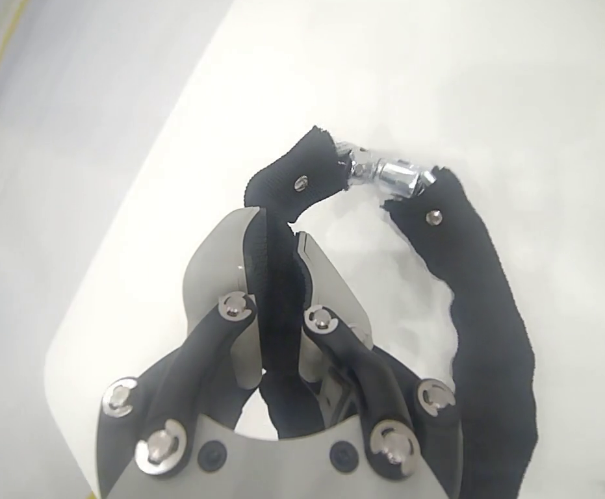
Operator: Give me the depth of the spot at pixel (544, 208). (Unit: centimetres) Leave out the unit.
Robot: 15.3
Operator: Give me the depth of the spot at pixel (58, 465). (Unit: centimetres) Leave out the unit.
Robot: 126.6
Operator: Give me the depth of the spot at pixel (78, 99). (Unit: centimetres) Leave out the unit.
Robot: 134.7
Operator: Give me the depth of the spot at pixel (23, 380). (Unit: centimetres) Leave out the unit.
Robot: 139.5
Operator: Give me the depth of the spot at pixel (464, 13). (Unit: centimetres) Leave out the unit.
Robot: 16.9
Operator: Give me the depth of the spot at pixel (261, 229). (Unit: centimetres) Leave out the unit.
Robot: 10.4
